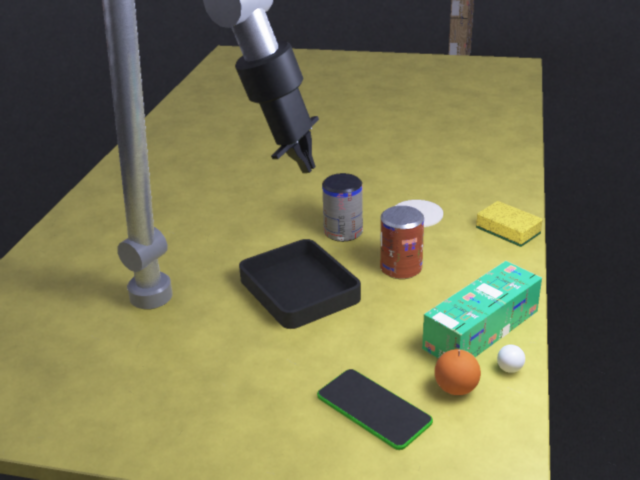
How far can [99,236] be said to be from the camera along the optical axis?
153.5cm

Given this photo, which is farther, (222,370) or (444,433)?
(222,370)

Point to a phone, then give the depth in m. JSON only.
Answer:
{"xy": [375, 409], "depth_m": 1.100}

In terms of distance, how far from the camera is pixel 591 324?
2.271m

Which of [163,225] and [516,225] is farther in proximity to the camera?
[163,225]

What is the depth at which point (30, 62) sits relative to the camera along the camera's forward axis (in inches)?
172.27

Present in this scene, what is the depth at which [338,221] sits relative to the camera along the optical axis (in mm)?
1460

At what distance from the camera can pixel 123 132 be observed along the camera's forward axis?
1.157 m

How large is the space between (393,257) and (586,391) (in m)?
0.957

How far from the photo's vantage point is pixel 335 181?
1.457 m

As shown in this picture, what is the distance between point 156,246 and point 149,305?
10.4 centimetres

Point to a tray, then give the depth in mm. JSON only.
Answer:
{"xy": [299, 283], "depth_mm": 1372}

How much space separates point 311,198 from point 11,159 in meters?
2.143

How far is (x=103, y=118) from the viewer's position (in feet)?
12.047

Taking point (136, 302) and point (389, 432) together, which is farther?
point (136, 302)

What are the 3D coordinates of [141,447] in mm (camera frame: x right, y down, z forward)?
(-239, 278, 1067)

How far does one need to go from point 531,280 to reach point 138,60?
677 mm

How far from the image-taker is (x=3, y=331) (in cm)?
129.2

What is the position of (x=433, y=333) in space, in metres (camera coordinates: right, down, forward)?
(0.169, 0.139, 1.182)
